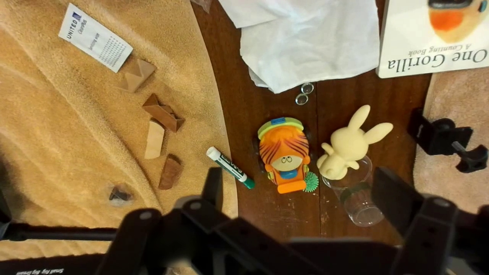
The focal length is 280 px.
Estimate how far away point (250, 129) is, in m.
0.46
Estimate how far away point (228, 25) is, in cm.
36.5
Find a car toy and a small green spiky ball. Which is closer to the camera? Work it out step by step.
Car toy: pixel (284, 149), depth ≈ 42.1 cm
Small green spiky ball: pixel (311, 181), depth ≈ 50.2 cm
Depths: 42.1 < 50.2
Closer to the camera: car toy
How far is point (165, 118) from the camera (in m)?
0.41
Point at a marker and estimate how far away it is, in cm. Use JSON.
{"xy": [230, 167], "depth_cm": 48.8}
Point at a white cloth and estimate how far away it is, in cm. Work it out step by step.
Location: (310, 46)
Edges: (240, 46), (379, 46)
Apparent size = 379 − 240 = 139 px
Real size ≈ 18.4 cm
Distance from the camera = focal length × real size / apparent size = 280 × 18.4 / 139 = 37.1 cm
